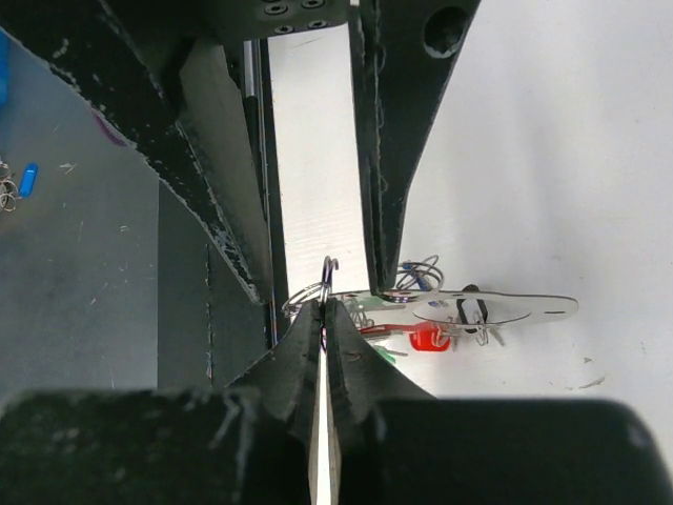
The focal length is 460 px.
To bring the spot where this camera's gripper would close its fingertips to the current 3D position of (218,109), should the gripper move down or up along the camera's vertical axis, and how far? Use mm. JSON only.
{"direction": "up", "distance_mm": 56}

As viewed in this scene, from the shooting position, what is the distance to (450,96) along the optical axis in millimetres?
407

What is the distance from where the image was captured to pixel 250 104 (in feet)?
1.599

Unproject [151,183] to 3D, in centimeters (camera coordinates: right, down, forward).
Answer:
(-21.2, -7.9, 51.6)

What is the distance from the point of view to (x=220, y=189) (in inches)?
4.31

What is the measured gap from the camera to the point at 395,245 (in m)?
0.123

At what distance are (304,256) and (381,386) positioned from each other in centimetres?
35.0

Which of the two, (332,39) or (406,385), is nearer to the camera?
(406,385)

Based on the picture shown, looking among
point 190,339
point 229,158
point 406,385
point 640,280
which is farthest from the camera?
point 190,339

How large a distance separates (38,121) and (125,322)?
342mm

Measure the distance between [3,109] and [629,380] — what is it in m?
0.827

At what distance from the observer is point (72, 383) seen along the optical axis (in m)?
0.501

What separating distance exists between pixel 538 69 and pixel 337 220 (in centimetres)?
21.3

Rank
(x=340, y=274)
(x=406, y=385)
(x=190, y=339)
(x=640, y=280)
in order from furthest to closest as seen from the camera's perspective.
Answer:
1. (x=190, y=339)
2. (x=340, y=274)
3. (x=640, y=280)
4. (x=406, y=385)

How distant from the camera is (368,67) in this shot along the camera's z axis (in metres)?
0.087

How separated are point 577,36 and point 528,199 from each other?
0.144m

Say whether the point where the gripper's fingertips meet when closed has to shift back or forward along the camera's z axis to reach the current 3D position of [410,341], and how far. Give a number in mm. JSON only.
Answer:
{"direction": "forward", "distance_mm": 225}

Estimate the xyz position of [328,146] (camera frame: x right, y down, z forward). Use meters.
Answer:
(-0.008, -0.103, 0.442)

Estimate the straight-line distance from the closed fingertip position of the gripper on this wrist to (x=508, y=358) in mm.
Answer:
247

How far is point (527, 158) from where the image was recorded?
1.221ft

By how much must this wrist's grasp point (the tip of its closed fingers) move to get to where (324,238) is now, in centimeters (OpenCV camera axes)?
(-0.7, -3.2, 27.4)

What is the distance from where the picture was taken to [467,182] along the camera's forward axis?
386mm

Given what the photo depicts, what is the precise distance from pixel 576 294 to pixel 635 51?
0.198 m

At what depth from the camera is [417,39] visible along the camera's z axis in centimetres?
8.1

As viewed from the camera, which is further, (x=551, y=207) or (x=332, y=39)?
(x=332, y=39)

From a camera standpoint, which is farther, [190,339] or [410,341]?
[190,339]

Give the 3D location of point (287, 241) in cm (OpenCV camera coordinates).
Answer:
(-4.8, -1.0, 43.7)
